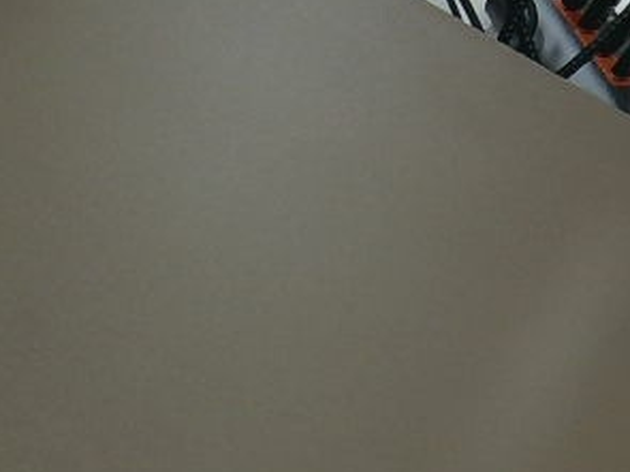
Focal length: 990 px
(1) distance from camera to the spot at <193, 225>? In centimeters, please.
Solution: It's 33.6 cm away.
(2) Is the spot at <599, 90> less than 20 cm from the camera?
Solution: no
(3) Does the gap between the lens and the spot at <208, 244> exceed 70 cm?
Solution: no
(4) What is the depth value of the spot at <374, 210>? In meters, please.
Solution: Its depth is about 0.351 m.
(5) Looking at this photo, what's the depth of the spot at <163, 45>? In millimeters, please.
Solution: The camera is 376 mm from the spot at <163, 45>.
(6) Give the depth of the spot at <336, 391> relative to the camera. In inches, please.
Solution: 12.2 in.
